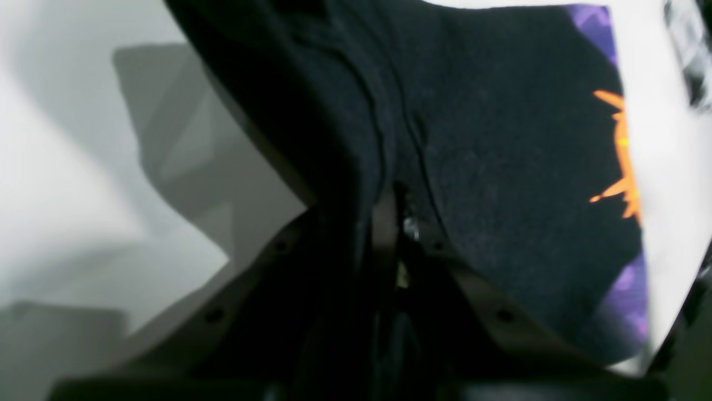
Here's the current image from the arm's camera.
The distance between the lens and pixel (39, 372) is 0.078 m.
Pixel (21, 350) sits 0.077 m from the camera.
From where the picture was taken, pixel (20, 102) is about 0.077 m away.
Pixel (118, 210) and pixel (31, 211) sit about 0.019 m from each other.
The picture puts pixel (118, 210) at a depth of 0.086 m.
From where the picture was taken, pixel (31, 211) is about 0.077 m away.
